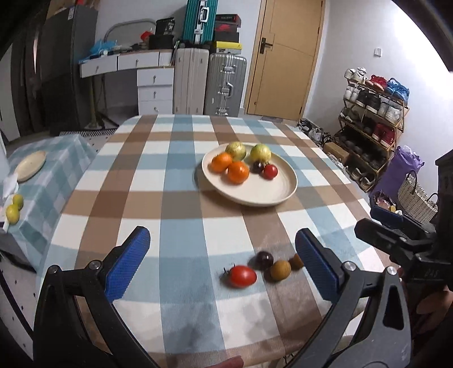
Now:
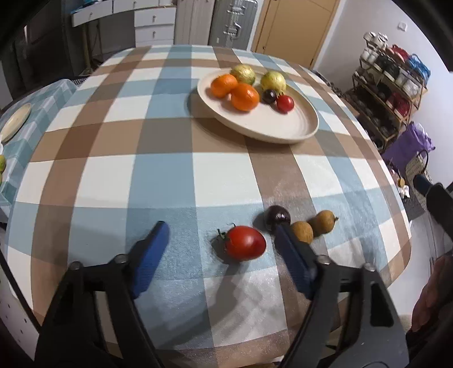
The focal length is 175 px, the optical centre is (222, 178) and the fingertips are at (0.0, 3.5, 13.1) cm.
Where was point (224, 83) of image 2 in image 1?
[222, 161]
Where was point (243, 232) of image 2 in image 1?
[240, 269]
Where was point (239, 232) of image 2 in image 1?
[237, 269]
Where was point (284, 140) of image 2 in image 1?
[270, 204]
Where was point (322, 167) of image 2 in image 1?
[302, 218]
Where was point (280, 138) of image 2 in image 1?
[266, 203]
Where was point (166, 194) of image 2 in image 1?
[186, 248]
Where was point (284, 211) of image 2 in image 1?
[269, 255]
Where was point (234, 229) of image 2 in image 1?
[234, 267]
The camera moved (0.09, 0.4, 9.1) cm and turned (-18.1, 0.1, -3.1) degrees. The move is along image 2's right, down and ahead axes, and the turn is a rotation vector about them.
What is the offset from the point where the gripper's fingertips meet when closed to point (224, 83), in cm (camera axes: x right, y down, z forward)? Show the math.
Match in image 1: (222, 161)
Lens distortion: too large to triangulate
Estimated depth ≈ 26.1 cm
Right of the camera ≈ 0.5 cm
Down from the camera ≈ -15.8 cm
From the fingertips = (right, down, depth) - fingertips = (0.5, -15.8, 26.1) - (0.0, 3.5, 13.1) = (0.5, -19.3, 13.0) cm
Between the fingers? no
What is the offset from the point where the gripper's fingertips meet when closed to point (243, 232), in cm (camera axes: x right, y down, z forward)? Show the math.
Match in image 1: (240, 269)
Lens distortion: too large to triangulate
Estimated depth ≈ 14.1 cm
Right of the camera ≈ 1.8 cm
Down from the camera ≈ 4.6 cm
From the fingertips = (right, down, depth) - fingertips = (1.8, 4.6, 14.1) - (0.0, 3.5, 13.1) = (1.8, 1.1, 1.0) cm
Between the fingers? maybe
